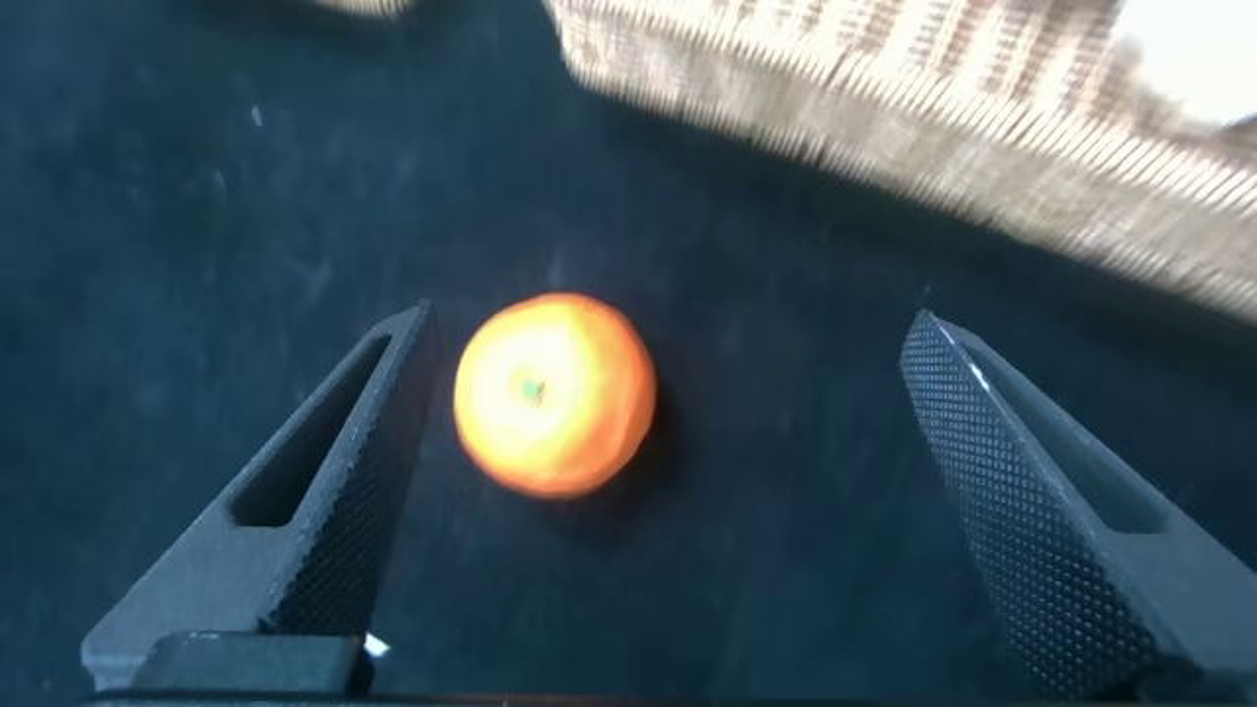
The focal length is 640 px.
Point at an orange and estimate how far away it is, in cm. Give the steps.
Location: (556, 372)
Opposite edges: (554, 293), (554, 495)
Apparent size = 495 - 293 = 202 px
Real size ≈ 7.3 cm
Distance from the camera = focal length · real size / apparent size = 640 · 7.3 / 202 = 23.1 cm
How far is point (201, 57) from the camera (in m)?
0.342
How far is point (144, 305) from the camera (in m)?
0.328
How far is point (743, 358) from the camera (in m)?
0.260
